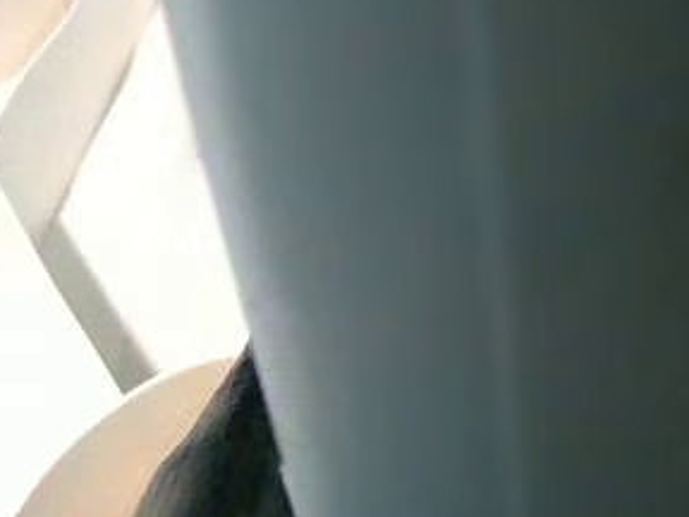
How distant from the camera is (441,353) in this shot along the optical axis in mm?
54

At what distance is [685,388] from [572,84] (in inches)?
0.73

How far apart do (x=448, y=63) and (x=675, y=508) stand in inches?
1.17

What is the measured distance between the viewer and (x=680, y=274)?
4.7cm

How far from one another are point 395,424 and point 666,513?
0.054 feet

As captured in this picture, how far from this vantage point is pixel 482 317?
5.1 cm

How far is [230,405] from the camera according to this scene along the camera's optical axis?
0.074 meters

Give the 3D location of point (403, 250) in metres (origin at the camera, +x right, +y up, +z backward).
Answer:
(0.003, 0.000, -0.052)

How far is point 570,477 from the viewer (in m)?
0.055

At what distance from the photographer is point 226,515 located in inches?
2.64

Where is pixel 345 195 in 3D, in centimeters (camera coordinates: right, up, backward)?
(0.0, 0.3, -5.2)

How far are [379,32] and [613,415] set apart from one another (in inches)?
0.95

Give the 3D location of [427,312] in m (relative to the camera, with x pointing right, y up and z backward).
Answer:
(0.005, -0.003, -0.053)

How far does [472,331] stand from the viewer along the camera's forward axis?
5.2 centimetres

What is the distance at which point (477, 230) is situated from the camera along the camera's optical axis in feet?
0.159

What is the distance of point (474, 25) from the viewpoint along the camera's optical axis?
1.70 inches
